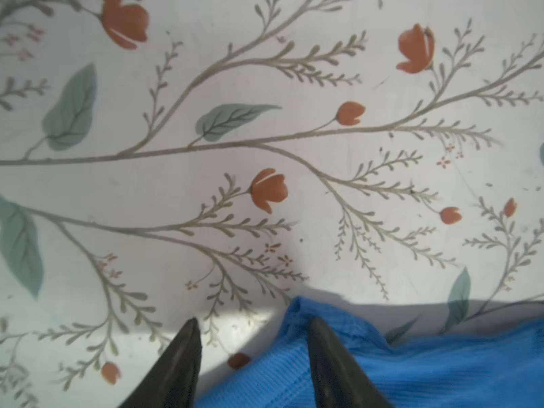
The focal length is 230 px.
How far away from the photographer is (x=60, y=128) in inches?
3.06

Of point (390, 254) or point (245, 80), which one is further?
point (390, 254)

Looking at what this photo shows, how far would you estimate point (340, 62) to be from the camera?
0.284 ft

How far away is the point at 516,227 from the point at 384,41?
96mm

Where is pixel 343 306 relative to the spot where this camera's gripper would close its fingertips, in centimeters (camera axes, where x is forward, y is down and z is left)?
(1.1, -0.7, -3.9)

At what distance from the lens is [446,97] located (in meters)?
0.094

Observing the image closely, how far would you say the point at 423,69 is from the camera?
0.091 meters

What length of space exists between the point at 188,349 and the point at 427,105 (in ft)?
0.404

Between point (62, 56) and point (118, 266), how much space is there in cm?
7.4

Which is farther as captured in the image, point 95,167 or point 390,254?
point 390,254

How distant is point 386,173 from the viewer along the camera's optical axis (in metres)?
0.097

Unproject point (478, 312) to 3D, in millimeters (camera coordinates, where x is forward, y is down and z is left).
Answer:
(115, 48, -97)

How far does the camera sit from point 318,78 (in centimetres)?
8.7

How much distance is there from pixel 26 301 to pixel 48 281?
1.3 centimetres

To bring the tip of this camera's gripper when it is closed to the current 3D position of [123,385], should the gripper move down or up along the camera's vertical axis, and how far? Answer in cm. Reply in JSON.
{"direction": "down", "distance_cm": 2.6}

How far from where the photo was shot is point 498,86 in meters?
0.096

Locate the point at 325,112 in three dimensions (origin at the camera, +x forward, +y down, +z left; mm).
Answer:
(89, -33, -20)

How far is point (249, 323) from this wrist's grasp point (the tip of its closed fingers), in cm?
0.8

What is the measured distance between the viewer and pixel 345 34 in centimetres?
8.5

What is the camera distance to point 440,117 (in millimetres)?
95

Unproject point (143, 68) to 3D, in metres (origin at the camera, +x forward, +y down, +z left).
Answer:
(0.078, -0.045, 0.046)

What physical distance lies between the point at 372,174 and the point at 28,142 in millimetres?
131

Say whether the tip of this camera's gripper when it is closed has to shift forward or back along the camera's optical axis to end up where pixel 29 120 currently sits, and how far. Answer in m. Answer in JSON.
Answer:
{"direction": "back", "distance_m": 0.018}

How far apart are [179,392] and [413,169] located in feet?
0.373
